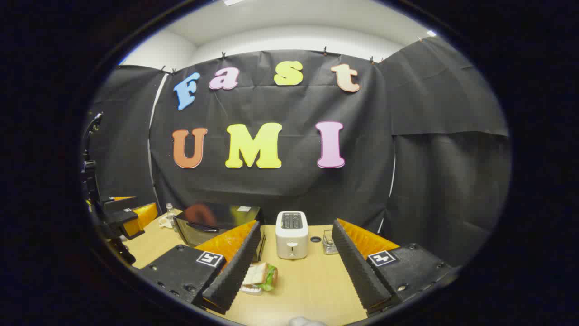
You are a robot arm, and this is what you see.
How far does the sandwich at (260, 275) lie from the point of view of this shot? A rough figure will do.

352 mm.

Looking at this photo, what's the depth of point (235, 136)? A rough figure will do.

846 mm.

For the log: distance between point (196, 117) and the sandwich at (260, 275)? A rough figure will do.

1104 mm.

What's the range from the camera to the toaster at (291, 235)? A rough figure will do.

457 mm.

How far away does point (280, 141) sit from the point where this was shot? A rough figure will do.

844 mm.

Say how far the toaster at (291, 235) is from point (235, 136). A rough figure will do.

718 mm.

